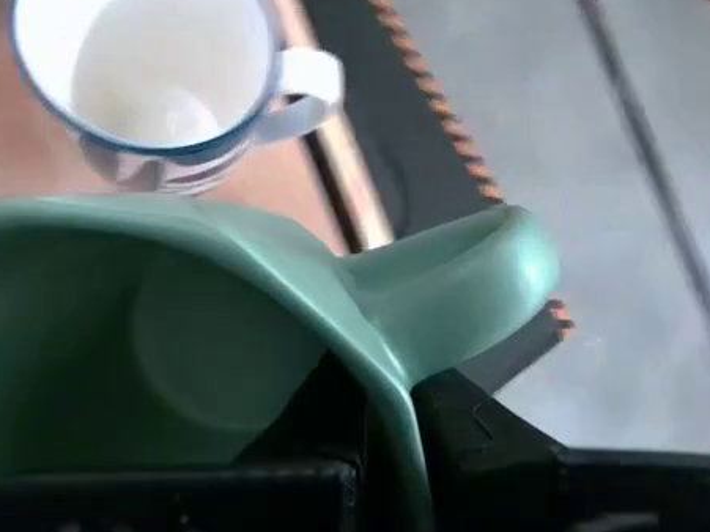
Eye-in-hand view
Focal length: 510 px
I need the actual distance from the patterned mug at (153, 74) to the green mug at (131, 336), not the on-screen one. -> 86 millimetres
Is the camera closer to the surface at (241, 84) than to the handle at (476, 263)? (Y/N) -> N
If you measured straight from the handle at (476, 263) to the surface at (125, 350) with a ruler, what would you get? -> 89 millimetres
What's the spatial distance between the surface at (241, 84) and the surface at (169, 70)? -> 23 millimetres
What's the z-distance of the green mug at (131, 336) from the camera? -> 127 millimetres
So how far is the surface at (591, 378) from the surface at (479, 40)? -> 928 millimetres
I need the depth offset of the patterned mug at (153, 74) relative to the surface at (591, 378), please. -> -1180 millimetres
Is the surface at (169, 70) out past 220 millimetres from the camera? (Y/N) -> N
